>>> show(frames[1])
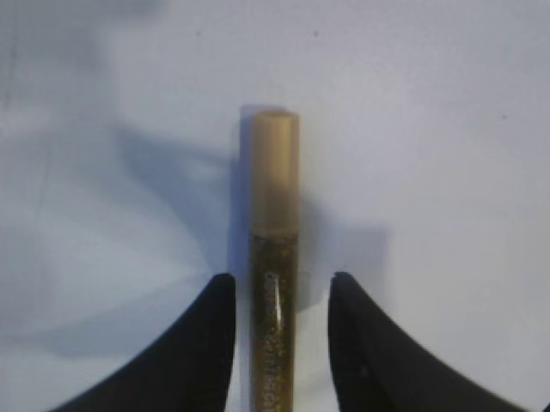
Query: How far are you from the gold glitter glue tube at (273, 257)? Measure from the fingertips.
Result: The gap between the jaw tips and the gold glitter glue tube at (273, 257) is about 1.8 cm.
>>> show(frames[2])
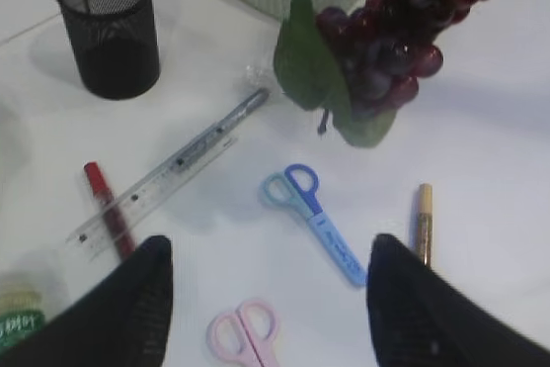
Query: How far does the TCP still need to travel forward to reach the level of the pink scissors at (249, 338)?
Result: The approach-axis offset between the TCP and the pink scissors at (249, 338) is 18.2 cm.
